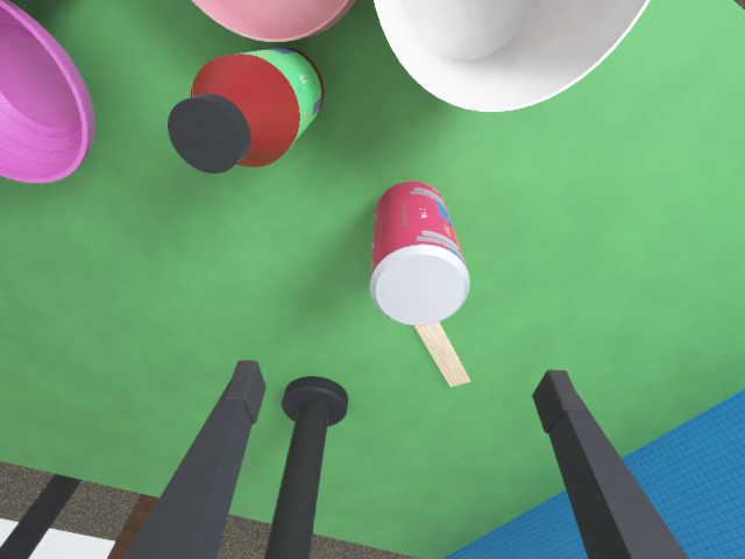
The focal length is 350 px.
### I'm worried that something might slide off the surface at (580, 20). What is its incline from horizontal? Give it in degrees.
80 degrees

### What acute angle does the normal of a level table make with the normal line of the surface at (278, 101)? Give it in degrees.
65 degrees

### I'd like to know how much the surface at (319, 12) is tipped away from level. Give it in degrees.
0 degrees

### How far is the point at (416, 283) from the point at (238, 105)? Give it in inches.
5.4 inches

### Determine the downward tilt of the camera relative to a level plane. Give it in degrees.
55 degrees

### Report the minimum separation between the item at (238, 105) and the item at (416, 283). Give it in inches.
3.3 inches

